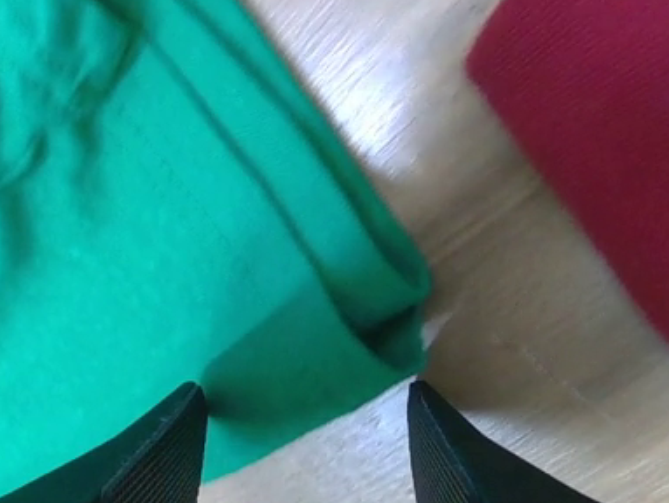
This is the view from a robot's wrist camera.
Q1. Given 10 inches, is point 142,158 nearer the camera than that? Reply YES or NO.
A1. YES

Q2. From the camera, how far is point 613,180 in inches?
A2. 3.4 inches

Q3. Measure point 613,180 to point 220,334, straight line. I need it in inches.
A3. 3.8 inches

